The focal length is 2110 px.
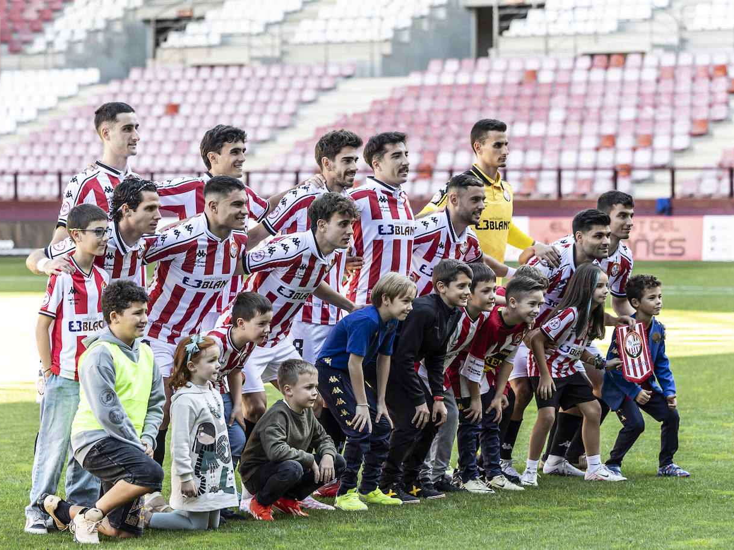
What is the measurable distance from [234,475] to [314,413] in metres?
1.18

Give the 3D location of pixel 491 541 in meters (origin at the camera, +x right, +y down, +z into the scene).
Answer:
(0.58, 1.25, 9.91)

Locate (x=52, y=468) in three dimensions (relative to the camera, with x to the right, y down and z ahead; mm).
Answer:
(-1555, 959, 10451)

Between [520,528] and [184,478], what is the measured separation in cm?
168

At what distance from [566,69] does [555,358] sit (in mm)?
46239

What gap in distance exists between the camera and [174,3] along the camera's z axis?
260 ft

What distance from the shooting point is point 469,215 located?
12.9 m

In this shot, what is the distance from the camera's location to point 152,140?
63994 mm

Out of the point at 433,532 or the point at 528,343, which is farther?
the point at 528,343

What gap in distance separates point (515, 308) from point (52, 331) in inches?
113

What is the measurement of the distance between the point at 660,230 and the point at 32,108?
31823 millimetres

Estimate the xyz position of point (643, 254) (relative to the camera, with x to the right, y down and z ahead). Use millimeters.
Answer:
(5884, -429, 44858)

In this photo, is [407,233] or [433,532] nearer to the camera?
[433,532]

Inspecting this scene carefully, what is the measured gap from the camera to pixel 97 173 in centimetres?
1195

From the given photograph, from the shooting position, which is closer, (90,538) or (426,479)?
(90,538)

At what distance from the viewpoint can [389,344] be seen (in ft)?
38.4

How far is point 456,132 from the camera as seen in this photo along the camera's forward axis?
5723 centimetres

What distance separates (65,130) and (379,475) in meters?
56.5

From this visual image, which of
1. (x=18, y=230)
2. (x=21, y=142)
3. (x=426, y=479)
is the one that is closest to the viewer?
(x=426, y=479)

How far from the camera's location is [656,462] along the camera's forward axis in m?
13.9

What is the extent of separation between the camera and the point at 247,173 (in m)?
54.3

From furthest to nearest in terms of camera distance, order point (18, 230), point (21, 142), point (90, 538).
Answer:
point (21, 142)
point (18, 230)
point (90, 538)

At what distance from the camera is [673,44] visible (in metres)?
60.9
